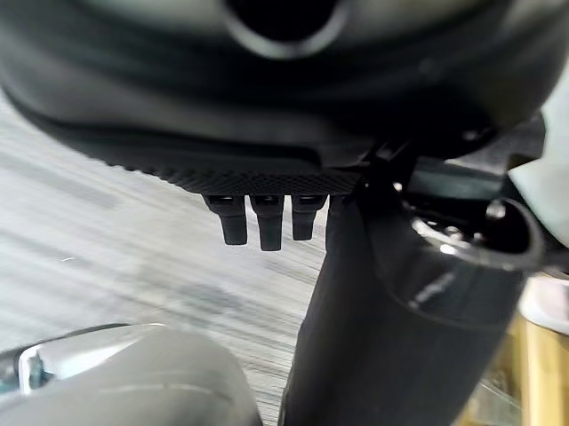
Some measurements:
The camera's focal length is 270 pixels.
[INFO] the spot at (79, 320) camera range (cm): 48.1
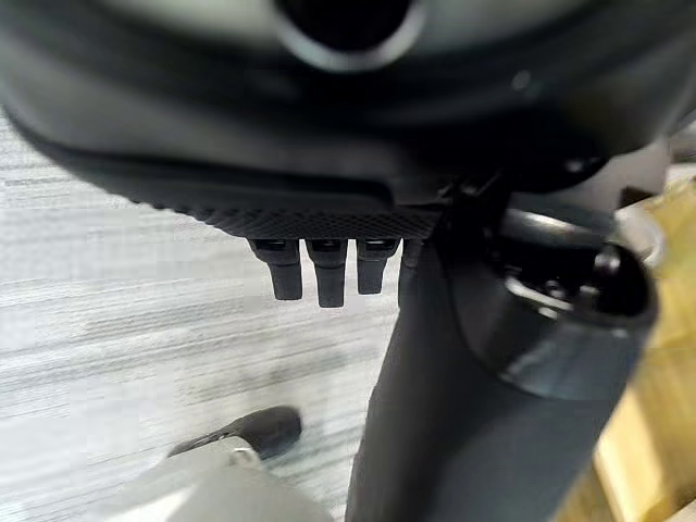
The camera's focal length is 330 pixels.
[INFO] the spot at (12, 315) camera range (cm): 48.4
